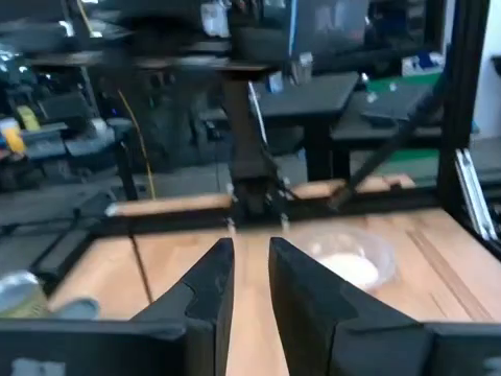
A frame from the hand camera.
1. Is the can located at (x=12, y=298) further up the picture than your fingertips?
no
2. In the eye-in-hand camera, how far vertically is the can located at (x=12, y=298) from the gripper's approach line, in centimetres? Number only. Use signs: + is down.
+17.4
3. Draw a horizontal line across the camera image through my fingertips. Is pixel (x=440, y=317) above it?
no
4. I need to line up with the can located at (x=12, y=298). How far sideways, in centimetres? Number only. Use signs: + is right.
-23.2
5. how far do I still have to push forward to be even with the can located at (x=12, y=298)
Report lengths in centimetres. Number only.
20.1
